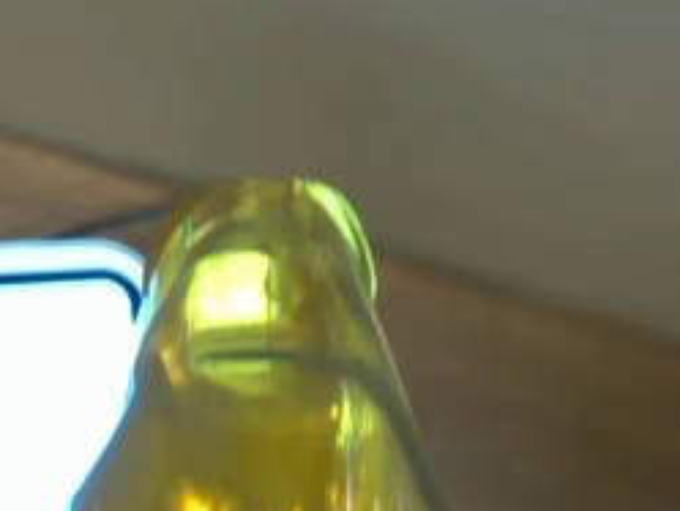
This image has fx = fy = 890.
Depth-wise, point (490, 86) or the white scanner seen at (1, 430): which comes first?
The white scanner seen at (1, 430)

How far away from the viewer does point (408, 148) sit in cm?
40.3 centimetres

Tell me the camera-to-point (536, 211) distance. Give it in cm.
44.4 centimetres

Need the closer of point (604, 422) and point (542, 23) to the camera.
Point (542, 23)

